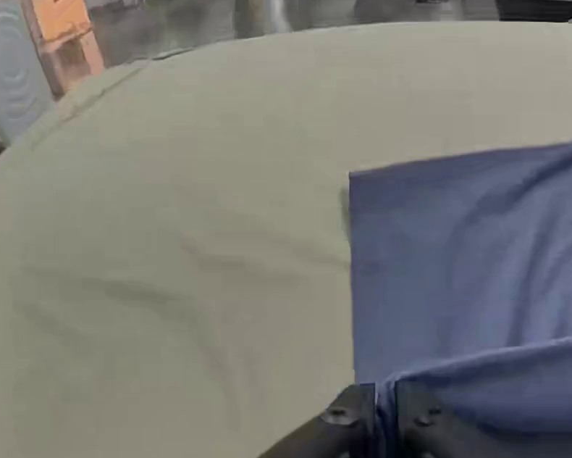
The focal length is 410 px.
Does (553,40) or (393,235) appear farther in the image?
(553,40)

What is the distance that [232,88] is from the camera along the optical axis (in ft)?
2.457

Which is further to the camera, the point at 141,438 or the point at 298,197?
the point at 298,197

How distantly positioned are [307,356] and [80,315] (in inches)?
9.46

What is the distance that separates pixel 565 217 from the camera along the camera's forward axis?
329mm

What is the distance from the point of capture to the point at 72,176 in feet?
2.041

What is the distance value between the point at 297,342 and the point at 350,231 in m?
0.123

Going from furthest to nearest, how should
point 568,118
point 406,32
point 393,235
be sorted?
point 406,32 > point 568,118 > point 393,235

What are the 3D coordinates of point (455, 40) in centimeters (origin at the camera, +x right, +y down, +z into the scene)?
(35.7, -41.8, 78.3)

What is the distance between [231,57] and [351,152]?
565 mm

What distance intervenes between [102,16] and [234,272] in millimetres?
7275

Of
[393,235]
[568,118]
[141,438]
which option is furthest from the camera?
[568,118]

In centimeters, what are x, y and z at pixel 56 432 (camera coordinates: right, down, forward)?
(-20.2, 16.8, 29.4)

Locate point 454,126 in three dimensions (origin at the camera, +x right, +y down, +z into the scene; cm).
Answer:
(22.0, -13.7, 50.2)

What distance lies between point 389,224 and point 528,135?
0.817 ft

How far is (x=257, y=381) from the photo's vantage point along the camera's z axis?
0.295 metres

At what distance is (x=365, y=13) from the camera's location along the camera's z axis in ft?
9.625

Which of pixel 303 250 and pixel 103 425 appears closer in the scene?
pixel 103 425

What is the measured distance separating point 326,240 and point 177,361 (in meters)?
0.173

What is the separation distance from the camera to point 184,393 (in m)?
0.300

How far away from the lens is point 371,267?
346mm

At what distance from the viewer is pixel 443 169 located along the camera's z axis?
0.421 meters

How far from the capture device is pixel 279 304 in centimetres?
34.5
